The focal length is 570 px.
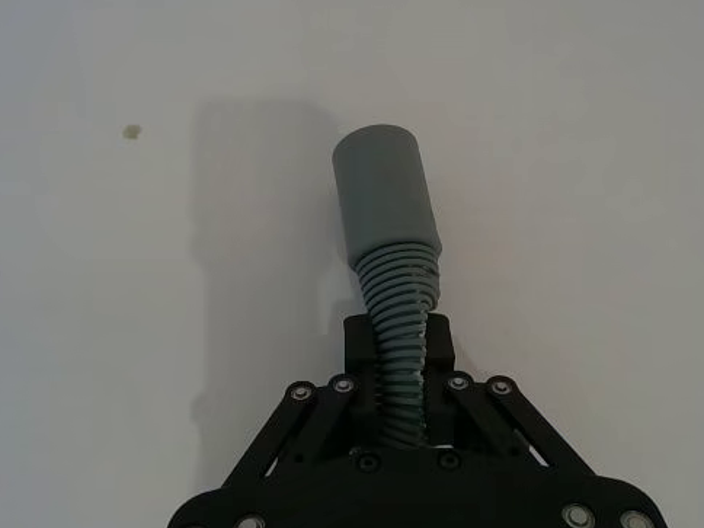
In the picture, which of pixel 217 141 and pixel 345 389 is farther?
pixel 217 141

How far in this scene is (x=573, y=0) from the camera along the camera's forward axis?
227 mm

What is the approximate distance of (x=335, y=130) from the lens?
0.206 m

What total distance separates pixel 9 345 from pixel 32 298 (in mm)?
15

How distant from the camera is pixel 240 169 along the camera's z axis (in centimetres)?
20.0

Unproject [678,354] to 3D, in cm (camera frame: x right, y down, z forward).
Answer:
(10.7, 3.0, 18.1)

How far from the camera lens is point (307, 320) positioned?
0.183 metres

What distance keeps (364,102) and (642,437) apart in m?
0.146

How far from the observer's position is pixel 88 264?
7.35 inches

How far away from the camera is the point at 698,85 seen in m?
0.217

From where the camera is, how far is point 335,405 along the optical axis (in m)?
0.149

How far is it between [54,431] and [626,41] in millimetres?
246

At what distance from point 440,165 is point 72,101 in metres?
0.133

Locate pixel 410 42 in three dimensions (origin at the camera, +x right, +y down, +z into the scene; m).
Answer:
(0.023, -0.085, 0.217)

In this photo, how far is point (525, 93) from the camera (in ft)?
0.697

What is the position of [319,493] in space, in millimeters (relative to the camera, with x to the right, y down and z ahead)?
(-6, 43, 108)

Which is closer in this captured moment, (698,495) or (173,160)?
(698,495)

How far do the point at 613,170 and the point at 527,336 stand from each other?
0.237 feet

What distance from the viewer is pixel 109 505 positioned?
0.164 m

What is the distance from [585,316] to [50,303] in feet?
0.563

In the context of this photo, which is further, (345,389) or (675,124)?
(675,124)
